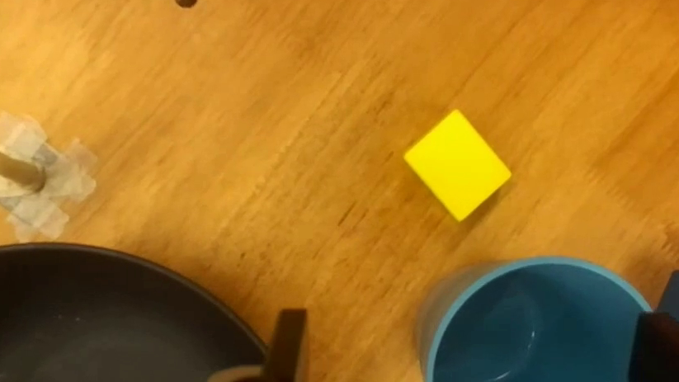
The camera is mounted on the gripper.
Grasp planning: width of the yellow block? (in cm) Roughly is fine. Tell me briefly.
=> Measured across, the yellow block comes to 4 centimeters.
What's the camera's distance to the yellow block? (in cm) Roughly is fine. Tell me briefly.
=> From the lens, the yellow block is about 24 centimeters away.
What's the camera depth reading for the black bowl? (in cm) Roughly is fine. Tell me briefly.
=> The black bowl appears at a camera distance of 25 centimeters.
